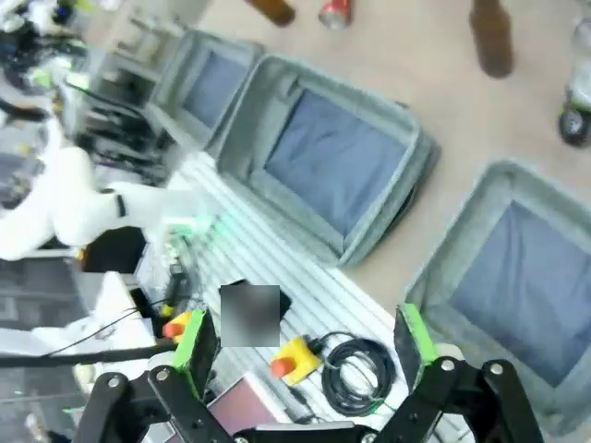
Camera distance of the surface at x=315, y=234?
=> 19.8in.
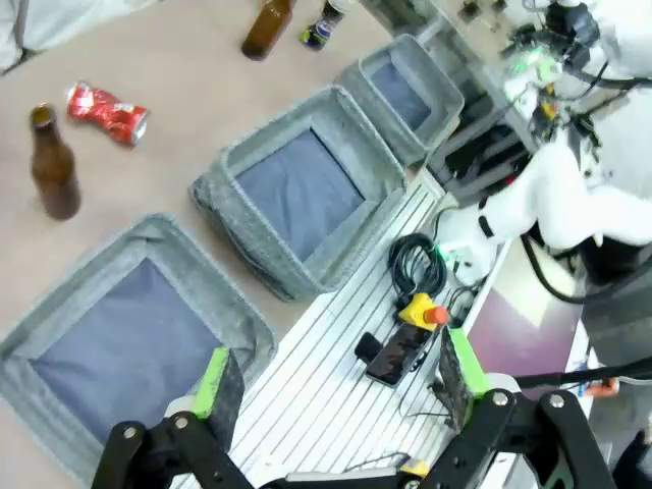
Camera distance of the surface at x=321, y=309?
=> 28.2in.
